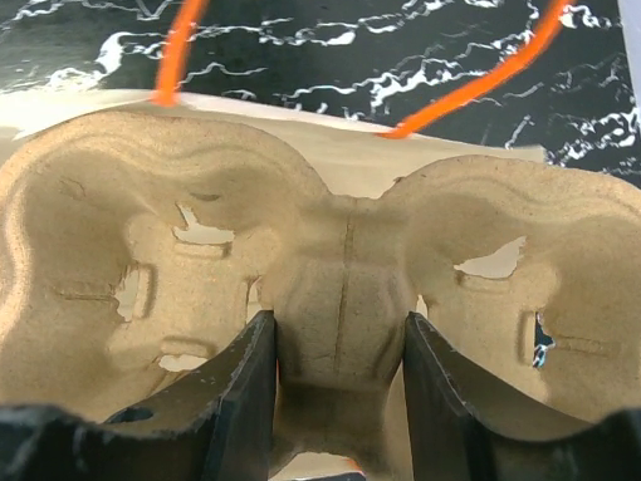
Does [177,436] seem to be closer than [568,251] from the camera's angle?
Yes

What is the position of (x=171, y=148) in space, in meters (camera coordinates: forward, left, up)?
(0.146, 0.043, 0.027)

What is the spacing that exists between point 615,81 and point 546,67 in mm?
101

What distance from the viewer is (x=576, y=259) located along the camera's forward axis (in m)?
0.160

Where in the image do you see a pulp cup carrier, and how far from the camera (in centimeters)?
[128,263], 17.9 centimeters

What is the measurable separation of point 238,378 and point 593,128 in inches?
22.46

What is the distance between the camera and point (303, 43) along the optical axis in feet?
1.400

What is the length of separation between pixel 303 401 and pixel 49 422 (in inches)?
4.13

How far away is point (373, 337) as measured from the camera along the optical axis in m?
0.133

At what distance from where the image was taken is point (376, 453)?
0.435 feet

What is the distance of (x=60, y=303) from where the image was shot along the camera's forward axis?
6.07 inches

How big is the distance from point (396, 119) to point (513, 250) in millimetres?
321

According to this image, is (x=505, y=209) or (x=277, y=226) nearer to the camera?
(x=505, y=209)

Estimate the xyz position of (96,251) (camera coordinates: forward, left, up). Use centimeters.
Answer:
(16.7, 7.4, -0.4)

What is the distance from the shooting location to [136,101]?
388 mm

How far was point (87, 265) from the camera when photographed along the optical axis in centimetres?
16.3

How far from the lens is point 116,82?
1.258 feet

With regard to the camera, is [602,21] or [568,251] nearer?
[568,251]
